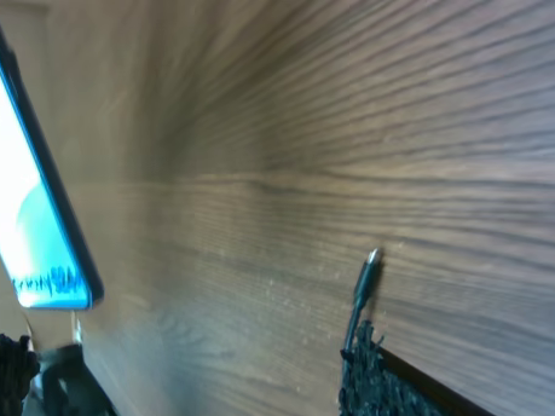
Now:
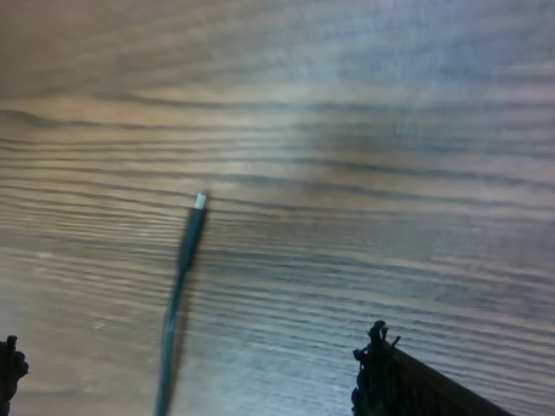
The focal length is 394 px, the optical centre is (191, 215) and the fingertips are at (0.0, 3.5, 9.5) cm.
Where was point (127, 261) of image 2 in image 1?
[324, 296]
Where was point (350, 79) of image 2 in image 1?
[506, 158]
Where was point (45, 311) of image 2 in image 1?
[271, 324]
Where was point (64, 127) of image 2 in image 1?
[283, 193]
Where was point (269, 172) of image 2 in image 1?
[432, 237]
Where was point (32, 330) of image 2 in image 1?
[263, 336]
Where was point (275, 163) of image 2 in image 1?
[437, 230]
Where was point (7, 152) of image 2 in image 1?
[250, 209]
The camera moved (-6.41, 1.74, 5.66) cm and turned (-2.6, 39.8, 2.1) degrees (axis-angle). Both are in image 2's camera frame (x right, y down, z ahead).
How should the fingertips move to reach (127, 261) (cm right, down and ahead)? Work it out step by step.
Same point in image 1: (324, 296)
Lens distortion: small
With the camera's turn undone = (324, 296) rotated by (2.6, -39.8, -2.1) degrees = (41, 278)
Disparity in x = 41 − 127 = -86 px
Pixels from centre = 41 − 191 = -150 px
Depth = (focal length × move right − pixels from centre × move ahead) / disparity = (394 × (-6.41) − (-150) × 5.66) / (-86) = (-2525.54 − (-849)) / (-86) = -1676.54 / (-86) = 19.5 cm
Right of the camera = (x − centre x) × depth / focal length = (127 − 191) × 19.5 / 394 = -3.2 cm
Down from the camera = (y − centre y) × depth / focal length = (261 − 215) × 19.5 / 394 = 2.3 cm
From the fingertips = (right, down, depth) − fingertips = (-3.2, 2.3, 19.5) − (0.0, 3.5, 9.5) = (-3.2, -1.2, 10.0) cm
Would the fingertips close on that exact spot? no
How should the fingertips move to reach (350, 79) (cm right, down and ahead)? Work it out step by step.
Same point in image 1: (506, 158)
Lens distortion: small
With the camera's turn undone = (506, 158) rotated by (2.6, -39.8, -2.1) degrees = (182, 149)
Disparity in x = 182 − 350 = -168 px
Pixels from centre = 182 − 191 = -9 px
Depth = (focal length × move right − pixels from centre × move ahead) / disparity = (394 × (-6.41) − (-9) × 5.66) / (-168) = (-2525.54 − (-50.94)) / (-168) = -2474.6 / (-168) = 14.7 cm
Right of the camera = (x − centre x) × depth / focal length = (350 − 191) × 14.7 / 394 = 5.9 cm
Down from the camera = (y − centre y) × depth / focal length = (79 − 215) × 14.7 / 394 = -5.1 cm
From the fingertips = (right, down, depth) − fingertips = (5.9, -5.1, 14.7) − (0.0, 3.5, 9.5) = (5.9, -8.6, 5.2) cm
Would the fingertips close on that exact spot? no
